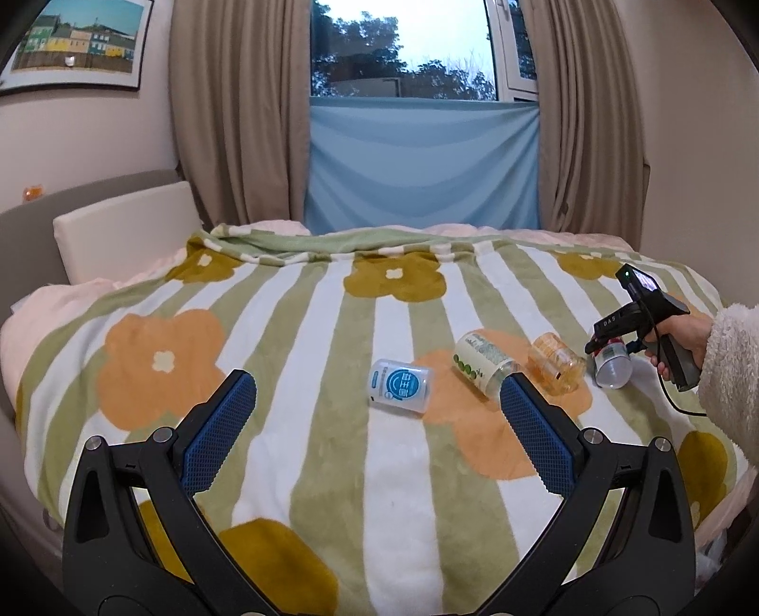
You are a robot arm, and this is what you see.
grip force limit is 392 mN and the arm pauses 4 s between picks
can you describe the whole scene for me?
a bed with a striped, flower-patterned cover fills most of the view, with a few clear containers lying on it. a hand in a fluffy sleeve holds a black gripper device over on the right, and two dark gripper jaws with blue pads show at the bottom. behind the bed there's a window with brown curtains and a light blue cloth hung across its lower part.
The orange cup seen at [555, 365] — depth?
14.6 inches
In the real world, how wide is the blue-label cup seen at [401, 389]?
3.2 inches
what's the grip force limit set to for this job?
the grip force limit is 392 mN.
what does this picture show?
a bedroom where someone is using a hand-held gripper on one of several clear containers lying on a patterned bed cover.
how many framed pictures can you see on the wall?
just one
